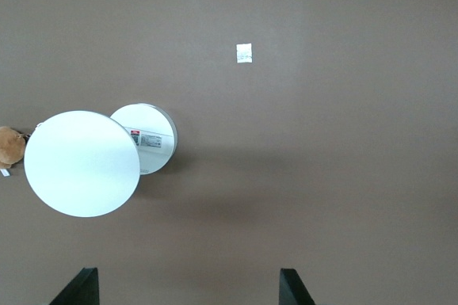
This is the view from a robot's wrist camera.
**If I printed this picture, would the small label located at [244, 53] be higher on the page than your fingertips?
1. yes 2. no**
1. yes

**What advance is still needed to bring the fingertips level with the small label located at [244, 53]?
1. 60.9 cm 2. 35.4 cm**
2. 35.4 cm

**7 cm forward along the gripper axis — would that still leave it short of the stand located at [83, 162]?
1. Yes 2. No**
1. Yes

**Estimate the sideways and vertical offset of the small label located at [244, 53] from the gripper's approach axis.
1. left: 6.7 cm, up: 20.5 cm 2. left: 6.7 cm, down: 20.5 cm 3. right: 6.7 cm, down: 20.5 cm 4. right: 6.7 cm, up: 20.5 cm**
4. right: 6.7 cm, up: 20.5 cm

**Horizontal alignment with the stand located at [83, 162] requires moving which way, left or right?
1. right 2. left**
2. left

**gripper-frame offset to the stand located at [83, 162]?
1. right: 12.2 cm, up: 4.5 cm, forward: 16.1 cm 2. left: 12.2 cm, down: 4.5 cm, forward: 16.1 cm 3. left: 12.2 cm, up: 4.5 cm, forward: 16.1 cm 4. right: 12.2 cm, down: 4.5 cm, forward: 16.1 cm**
3. left: 12.2 cm, up: 4.5 cm, forward: 16.1 cm

